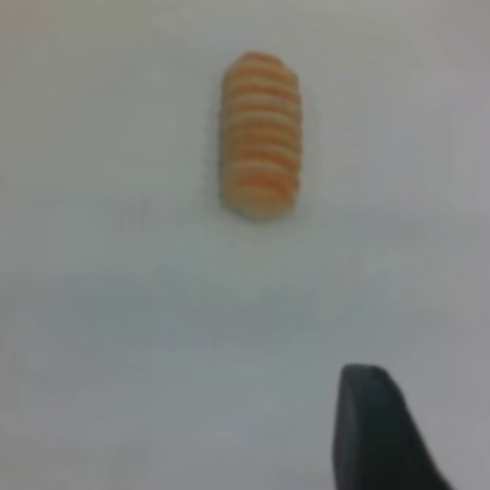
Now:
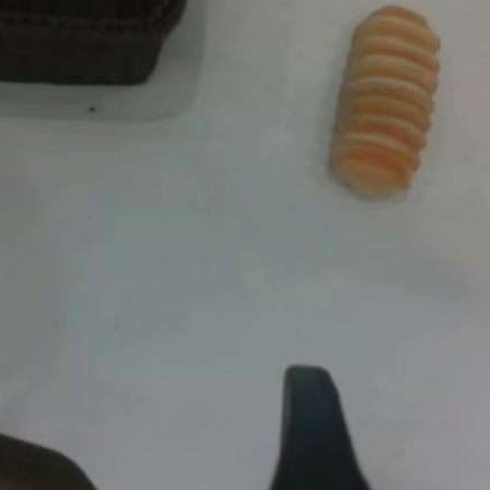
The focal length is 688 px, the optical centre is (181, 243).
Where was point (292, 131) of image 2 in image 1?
[183, 171]
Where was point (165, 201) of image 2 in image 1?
[74, 251]
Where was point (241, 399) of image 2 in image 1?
[173, 423]
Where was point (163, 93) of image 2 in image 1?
[59, 155]
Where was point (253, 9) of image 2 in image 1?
[131, 72]
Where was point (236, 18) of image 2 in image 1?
[117, 82]
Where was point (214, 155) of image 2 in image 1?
[115, 203]
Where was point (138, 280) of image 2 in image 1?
[58, 328]
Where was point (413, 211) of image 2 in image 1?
[302, 225]
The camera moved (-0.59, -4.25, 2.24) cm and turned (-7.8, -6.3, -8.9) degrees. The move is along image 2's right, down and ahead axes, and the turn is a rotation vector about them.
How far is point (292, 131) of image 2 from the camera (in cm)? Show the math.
In image 1: (183, 171)
Lens distortion: small
Without the rotation = (183, 171) rotated by (7.8, 6.3, 8.9) degrees = (279, 81)
Disparity in y = 81 - 131 = -50 px
Pixels from centre = 81 - 243 = -162 px
Depth = (focal length × move down - pixels from centre × move ahead) / disparity = (688 × (-4.25) - (-162) × 2.24) / (-50) = (-2924 - (-362.88)) / (-50) = -2561.12 / (-50) = 51.2 cm
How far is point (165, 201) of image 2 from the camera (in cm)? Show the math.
In image 1: (74, 251)
Lens distortion: small
Without the rotation = (74, 251) rotated by (7.8, 6.3, 8.9) degrees = (157, 147)
Disparity in y = 147 - 201 = -54 px
Pixels from centre = 147 - 243 = -96 px
Depth = (focal length × move down - pixels from centre × move ahead) / disparity = (688 × (-4.25) - (-96) × 2.24) / (-54) = (-2924 - (-215.04)) / (-54) = -2708.96 / (-54) = 50.2 cm
